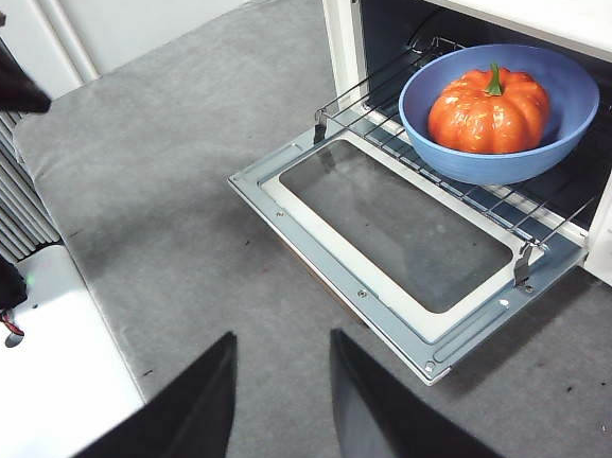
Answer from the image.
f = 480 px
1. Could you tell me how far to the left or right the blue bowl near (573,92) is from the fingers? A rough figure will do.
Seen from the wrist camera, the blue bowl near (573,92) is offset from the fingertips by 202 millimetres to the right.
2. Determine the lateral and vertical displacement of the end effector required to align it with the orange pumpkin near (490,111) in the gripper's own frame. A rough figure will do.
Aiming the tool tip at the orange pumpkin near (490,111) without moving forward requires 147 millimetres to the right and 29 millimetres up.
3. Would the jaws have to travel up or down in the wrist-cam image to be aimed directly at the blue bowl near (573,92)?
For the fingers to point right at the blue bowl near (573,92), the wrist-cam view says move up.
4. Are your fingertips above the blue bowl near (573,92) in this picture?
No.
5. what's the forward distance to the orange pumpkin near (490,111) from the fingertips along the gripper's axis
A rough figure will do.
The orange pumpkin near (490,111) lies ahead of the gripper tips, along the gripper axis, by 241 millimetres.
